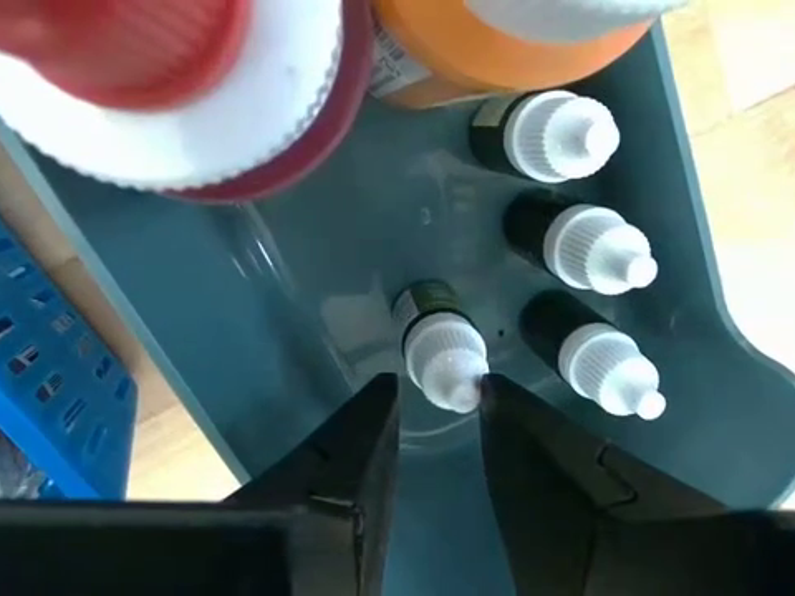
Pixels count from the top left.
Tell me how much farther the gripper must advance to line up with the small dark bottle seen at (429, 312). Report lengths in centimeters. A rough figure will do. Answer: 2 centimeters.
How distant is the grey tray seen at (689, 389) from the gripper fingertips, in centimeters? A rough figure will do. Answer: 6 centimeters.
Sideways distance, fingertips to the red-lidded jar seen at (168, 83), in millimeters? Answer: Left by 24 millimeters.
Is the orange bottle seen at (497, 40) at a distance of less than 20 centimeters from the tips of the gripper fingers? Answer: Yep.
